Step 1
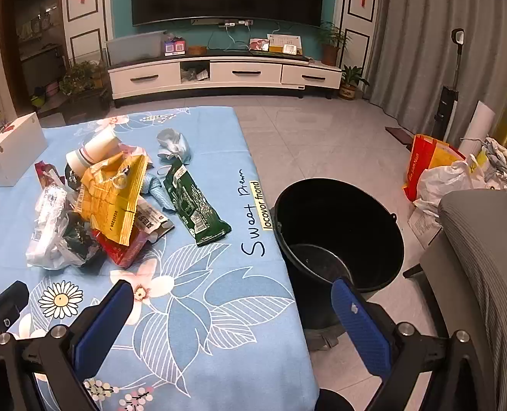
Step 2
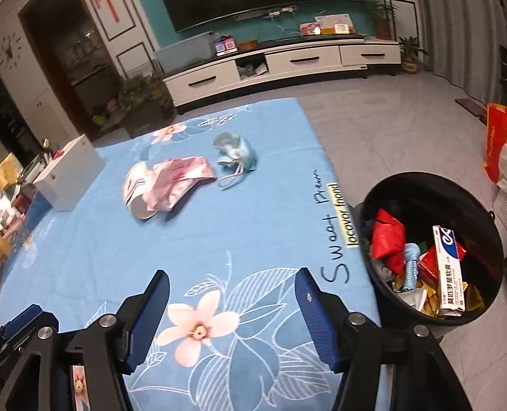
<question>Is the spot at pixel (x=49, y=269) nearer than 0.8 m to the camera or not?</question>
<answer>yes</answer>
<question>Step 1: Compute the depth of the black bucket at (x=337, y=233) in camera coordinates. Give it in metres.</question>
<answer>0.474</answer>
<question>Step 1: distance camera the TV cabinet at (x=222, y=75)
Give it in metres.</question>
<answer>1.719</answer>
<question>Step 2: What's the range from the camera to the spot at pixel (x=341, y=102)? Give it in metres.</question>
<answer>1.410</answer>
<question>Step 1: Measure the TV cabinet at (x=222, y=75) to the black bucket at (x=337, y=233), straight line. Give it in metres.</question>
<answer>1.726</answer>
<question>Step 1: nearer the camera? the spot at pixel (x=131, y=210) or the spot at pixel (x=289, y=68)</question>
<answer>spot at pixel (x=131, y=210)</answer>
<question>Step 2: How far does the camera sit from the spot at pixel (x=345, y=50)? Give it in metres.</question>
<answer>1.493</answer>
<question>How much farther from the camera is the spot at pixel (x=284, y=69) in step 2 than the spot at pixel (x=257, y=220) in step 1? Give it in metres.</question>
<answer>1.298</answer>
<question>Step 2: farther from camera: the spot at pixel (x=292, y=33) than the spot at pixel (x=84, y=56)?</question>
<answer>no</answer>
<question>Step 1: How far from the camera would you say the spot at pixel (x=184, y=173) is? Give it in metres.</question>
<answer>0.337</answer>
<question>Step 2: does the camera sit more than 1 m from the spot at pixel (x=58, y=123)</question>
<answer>yes</answer>
